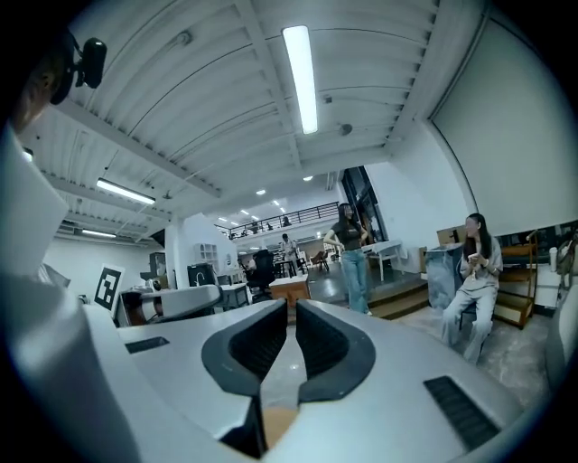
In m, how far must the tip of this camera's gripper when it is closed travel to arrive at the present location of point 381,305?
2.378

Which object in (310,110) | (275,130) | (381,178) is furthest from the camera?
(381,178)

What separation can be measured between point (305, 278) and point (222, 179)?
2500 mm

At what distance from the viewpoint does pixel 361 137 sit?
2039mm

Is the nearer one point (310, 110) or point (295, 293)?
point (310, 110)

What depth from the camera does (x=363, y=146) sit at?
2.287m

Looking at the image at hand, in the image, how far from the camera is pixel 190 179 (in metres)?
2.014

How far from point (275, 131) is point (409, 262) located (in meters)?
3.366

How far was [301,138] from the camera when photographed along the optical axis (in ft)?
6.434

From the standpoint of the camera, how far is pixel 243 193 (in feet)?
9.178

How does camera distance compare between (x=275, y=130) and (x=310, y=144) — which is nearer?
(x=275, y=130)

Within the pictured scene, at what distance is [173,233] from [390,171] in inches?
215.93

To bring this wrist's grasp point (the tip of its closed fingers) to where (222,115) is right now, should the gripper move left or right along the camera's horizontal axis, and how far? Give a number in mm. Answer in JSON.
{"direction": "left", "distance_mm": 841}

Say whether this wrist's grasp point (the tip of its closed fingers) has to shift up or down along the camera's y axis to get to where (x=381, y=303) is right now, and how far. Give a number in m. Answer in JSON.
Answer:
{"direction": "down", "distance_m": 1.051}

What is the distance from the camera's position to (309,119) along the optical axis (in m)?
1.290

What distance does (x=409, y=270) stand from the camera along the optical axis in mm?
2197

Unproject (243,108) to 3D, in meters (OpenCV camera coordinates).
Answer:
(-0.584, -1.491, 1.256)

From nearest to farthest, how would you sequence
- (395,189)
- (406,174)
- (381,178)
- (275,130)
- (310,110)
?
(310,110) < (275,130) < (406,174) < (395,189) < (381,178)

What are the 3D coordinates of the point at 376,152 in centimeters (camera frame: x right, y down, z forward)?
(178.6, -167.6, 234.3)

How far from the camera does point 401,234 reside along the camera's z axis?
8.483 ft

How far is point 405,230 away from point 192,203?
5.019 metres

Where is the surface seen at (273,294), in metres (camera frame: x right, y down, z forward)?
(-0.301, 1.030, 2.099)

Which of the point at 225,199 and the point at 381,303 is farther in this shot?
the point at 225,199

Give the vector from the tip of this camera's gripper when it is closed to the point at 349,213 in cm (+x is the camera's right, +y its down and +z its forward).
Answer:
(79.6, -29.8, 165.7)

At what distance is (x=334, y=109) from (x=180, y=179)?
2.651m

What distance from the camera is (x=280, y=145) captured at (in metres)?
2.005

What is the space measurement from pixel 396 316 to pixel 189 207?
15.350ft
